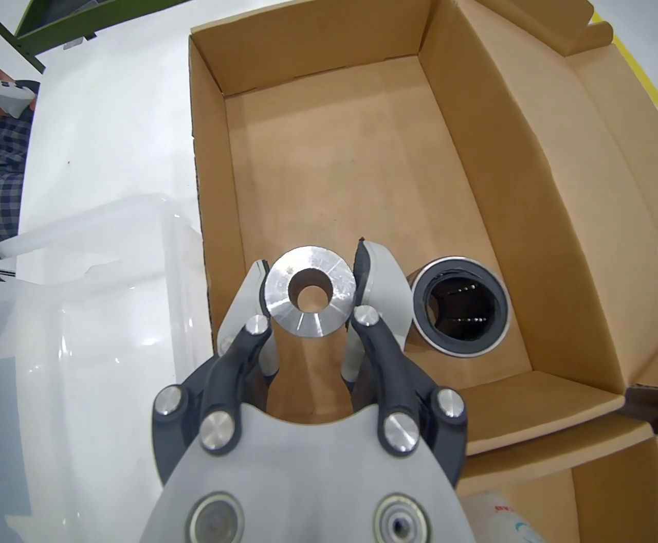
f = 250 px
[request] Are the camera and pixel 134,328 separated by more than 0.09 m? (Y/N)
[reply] Y
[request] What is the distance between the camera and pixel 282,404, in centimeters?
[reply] around 18.2 cm
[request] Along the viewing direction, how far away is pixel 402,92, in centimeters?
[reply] around 22.8 cm
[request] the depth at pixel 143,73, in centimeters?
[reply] around 27.1 cm
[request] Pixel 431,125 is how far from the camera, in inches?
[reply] around 8.6 in
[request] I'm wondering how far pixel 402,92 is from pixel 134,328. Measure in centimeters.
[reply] around 32.8 cm
